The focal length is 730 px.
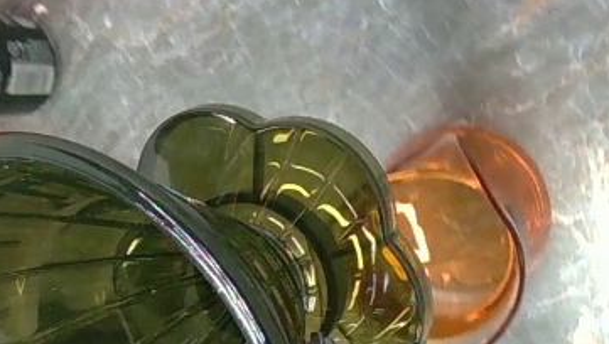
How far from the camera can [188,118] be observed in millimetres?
187

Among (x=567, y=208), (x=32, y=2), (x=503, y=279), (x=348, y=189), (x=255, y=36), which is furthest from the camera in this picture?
(x=32, y=2)

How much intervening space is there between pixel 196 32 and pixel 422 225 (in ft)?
0.673

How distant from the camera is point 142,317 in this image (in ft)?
0.634

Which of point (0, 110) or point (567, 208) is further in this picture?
point (0, 110)

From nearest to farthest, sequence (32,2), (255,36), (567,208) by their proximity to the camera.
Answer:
(567,208) < (255,36) < (32,2)

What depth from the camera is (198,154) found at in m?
0.184

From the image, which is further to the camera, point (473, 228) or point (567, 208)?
point (567, 208)

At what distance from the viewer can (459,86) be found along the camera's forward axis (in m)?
0.367

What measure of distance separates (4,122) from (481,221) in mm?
321

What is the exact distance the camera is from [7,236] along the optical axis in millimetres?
166

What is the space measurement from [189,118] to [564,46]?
0.745ft

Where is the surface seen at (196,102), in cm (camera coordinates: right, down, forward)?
(-6.0, -3.8, 41.1)

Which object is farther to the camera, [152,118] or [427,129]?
[152,118]

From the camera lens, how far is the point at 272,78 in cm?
39.6

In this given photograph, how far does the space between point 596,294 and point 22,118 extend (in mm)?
341

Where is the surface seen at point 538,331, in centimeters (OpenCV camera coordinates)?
(12.0, 8.2, 36.5)

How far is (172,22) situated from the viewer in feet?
1.348

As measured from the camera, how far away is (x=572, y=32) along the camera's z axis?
1.145 feet

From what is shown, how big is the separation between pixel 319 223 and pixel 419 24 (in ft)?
0.721

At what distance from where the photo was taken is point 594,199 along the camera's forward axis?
35.2 cm

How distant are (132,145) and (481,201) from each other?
0.240 m

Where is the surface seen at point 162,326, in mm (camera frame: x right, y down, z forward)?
(-39, 42, 195)
